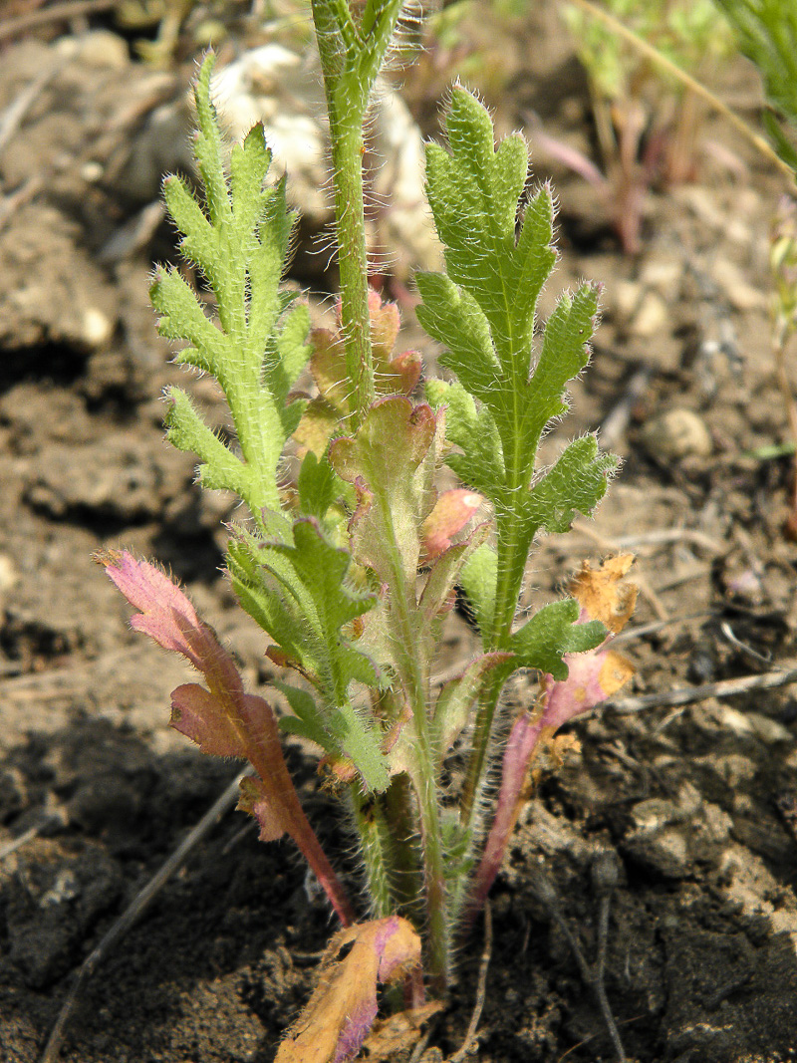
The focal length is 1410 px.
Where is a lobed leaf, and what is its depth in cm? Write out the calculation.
Location: (243, 307)
Opposite edges: (211, 56), (256, 518)
Span in the image = √((256 - 211)² + (518 - 56)²) = 464 px
Physical span ≈ 5.0 cm
Depth = focal length · physical span / span in the image = 1410 · 5.0 / 464 = 15.2 cm
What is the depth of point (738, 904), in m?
0.168
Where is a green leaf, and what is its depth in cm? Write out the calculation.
Location: (503, 347)
Opposite edges: (464, 92), (503, 645)
Span in the image = √((503 - 464)² + (645 - 92)²) = 554 px
Physical span ≈ 5.6 cm
Depth = focal length · physical span / span in the image = 1410 · 5.6 / 554 = 14.3 cm
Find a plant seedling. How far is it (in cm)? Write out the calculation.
Location: (383, 521)
Opposite edges: (361, 1042), (368, 0)
Span in the image = √((368 - 361)² + (1042 - 0)²) = 1042 px
Physical span ≈ 11.0 cm
Depth = focal length · physical span / span in the image = 1410 · 11.0 / 1042 = 14.9 cm
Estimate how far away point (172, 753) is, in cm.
20.1
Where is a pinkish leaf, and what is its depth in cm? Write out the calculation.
Location: (221, 710)
Opposite edges: (123, 551), (352, 918)
Span in the image = √((352 - 123)² + (918 - 551)²) = 433 px
Physical span ≈ 4.7 cm
Depth = focal length · physical span / span in the image = 1410 · 4.7 / 433 = 15.3 cm
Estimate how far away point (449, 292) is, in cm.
14.1
